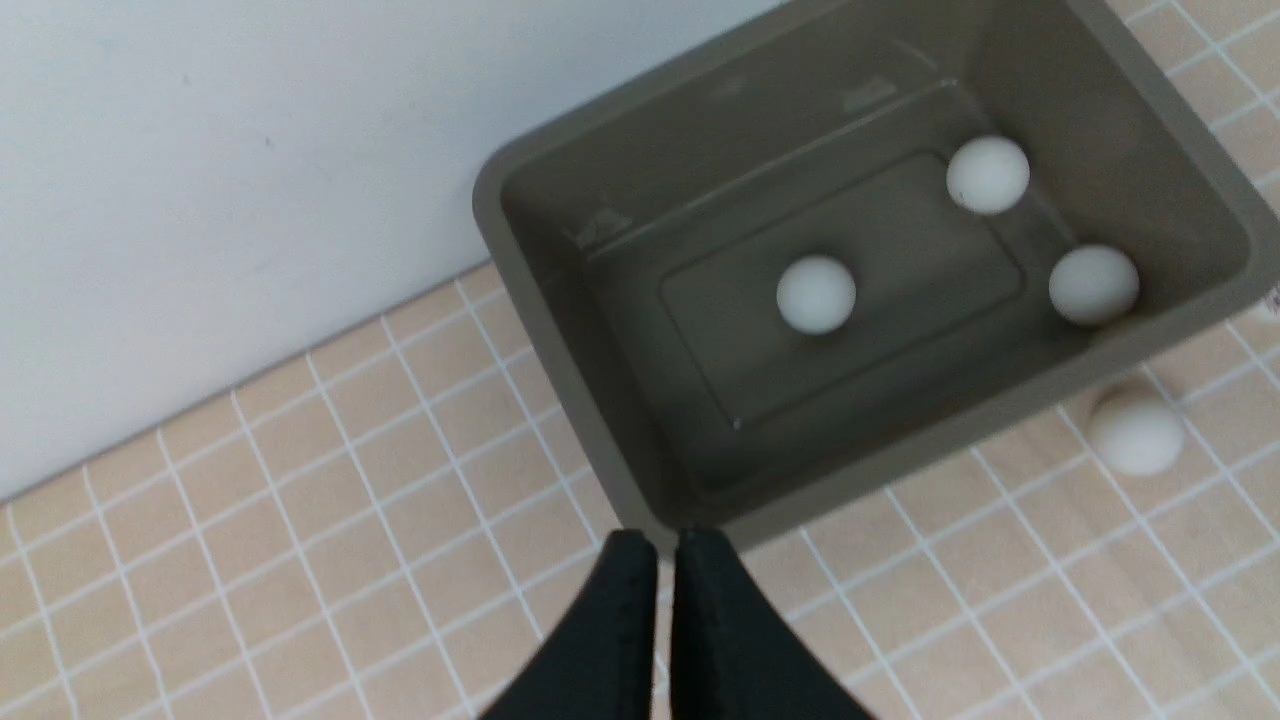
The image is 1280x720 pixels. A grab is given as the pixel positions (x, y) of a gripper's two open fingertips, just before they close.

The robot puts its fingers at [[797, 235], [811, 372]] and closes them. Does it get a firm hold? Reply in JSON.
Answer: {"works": true}

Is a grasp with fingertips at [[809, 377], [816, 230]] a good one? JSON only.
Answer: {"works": true}

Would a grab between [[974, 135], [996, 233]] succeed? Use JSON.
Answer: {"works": true}

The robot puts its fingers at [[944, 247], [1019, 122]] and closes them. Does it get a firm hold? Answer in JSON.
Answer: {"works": false, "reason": "blocked"}

